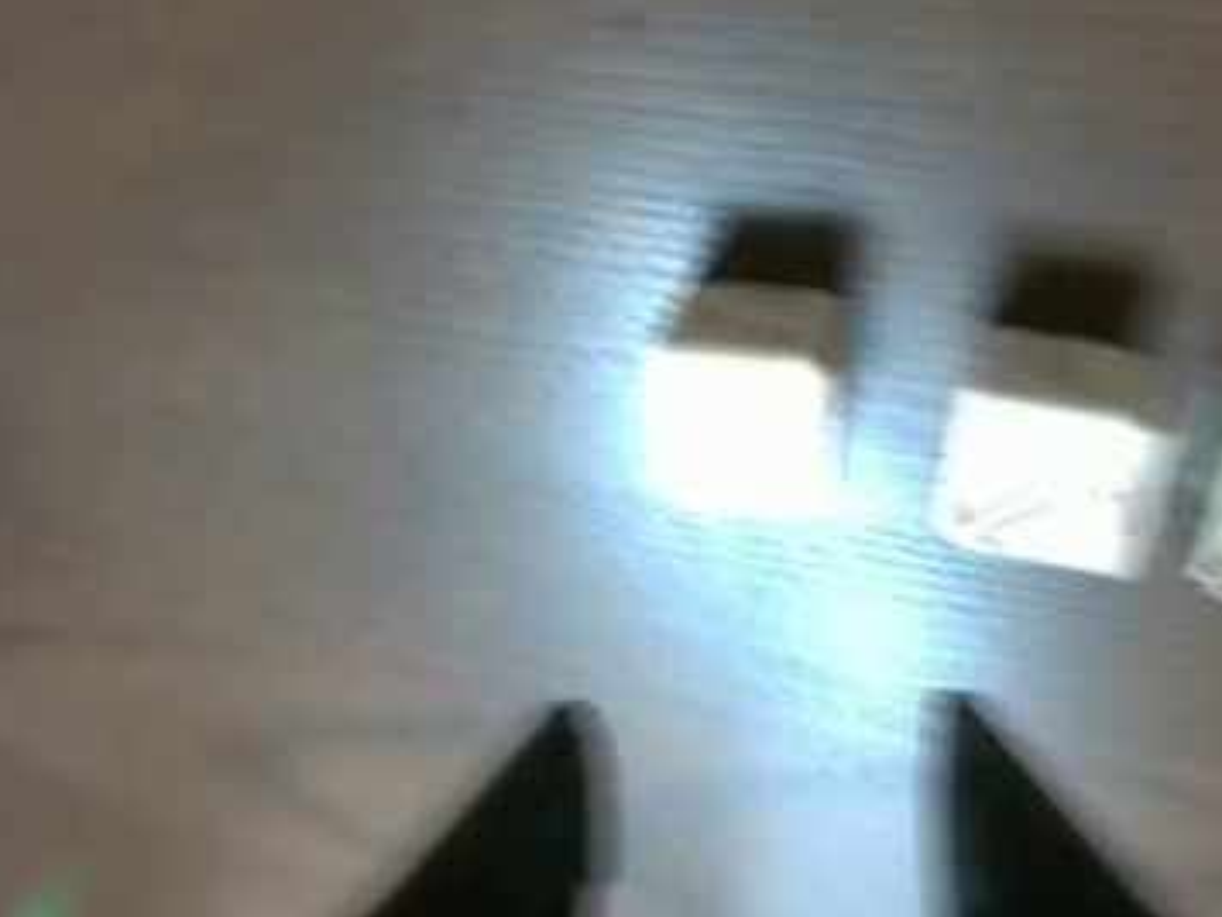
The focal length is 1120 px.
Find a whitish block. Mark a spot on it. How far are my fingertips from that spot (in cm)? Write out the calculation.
Where the fingertips would meet: pixel (742, 789), depth ≈ 9.5 cm
Whitish block: pixel (1055, 468), depth ≈ 18.6 cm
Ahead = object depth − fingertip depth = 18.6 − 9.5 = 9.1 cm
Right of the fingertips ≈ 5.2 cm
Down from the fingertips ≈ -2.0 cm
Total distance = √(ahead² + right² + down²) = √(9.1² + 5.2² + (-2.0)²) = 10.7 cm
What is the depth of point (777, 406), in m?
0.187
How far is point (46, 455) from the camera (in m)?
0.265
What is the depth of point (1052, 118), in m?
0.190
